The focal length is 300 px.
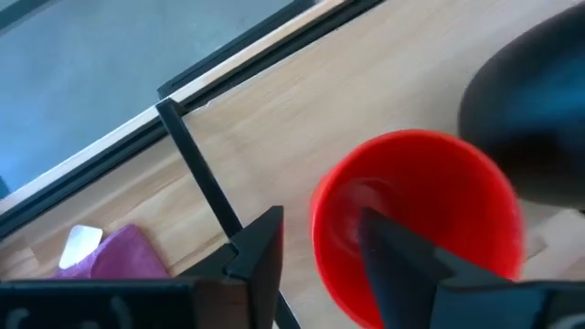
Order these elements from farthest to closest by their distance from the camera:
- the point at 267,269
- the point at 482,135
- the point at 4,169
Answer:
1. the point at 4,169
2. the point at 482,135
3. the point at 267,269

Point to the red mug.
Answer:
(416, 210)

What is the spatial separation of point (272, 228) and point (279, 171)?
12.7 centimetres

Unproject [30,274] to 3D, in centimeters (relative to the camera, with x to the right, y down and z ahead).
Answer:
(-31.6, 12.8, 35.1)

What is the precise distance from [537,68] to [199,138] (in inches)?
7.85

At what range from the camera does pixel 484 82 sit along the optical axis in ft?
0.57

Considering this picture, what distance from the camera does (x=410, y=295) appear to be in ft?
0.22

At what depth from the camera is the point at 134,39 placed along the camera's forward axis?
126.9cm

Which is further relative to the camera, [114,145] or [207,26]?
[207,26]

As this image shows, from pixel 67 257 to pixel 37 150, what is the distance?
1.24 m

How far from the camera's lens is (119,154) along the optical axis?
1.164 ft

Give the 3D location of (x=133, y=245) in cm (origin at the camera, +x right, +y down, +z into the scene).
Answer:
(-18.8, 9.0, 34.2)

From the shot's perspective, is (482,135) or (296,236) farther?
(296,236)

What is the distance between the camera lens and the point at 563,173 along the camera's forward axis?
140 millimetres

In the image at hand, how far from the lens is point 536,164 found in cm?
14.9

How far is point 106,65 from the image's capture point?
1.26m

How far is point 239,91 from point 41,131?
4.833ft

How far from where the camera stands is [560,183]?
14.5 centimetres
